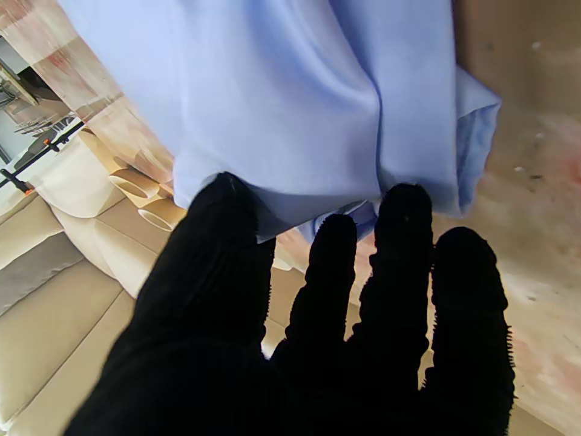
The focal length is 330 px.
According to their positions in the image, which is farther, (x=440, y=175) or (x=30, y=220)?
(x=30, y=220)

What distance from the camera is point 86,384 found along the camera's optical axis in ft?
1.34

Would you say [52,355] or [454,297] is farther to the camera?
[52,355]

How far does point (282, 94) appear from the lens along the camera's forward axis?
0.318ft

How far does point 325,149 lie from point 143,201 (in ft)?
2.09

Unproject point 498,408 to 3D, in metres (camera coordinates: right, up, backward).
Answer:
(0.056, -0.052, -0.092)

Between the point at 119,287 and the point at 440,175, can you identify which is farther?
the point at 119,287

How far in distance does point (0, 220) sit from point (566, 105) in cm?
108.1

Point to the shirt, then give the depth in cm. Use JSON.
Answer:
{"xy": [301, 91], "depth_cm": 9.6}

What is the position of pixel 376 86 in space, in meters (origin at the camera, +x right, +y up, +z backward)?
(0.024, 0.037, -0.097)

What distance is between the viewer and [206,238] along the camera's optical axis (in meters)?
0.07

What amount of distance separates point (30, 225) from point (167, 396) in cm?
90.8

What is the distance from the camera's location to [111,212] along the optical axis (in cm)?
67.3

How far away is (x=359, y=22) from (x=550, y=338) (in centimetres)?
18.7

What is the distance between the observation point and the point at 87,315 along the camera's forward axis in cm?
49.4

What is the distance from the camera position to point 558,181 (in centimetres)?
11.4

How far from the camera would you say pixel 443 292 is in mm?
107

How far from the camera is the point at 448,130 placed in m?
0.10
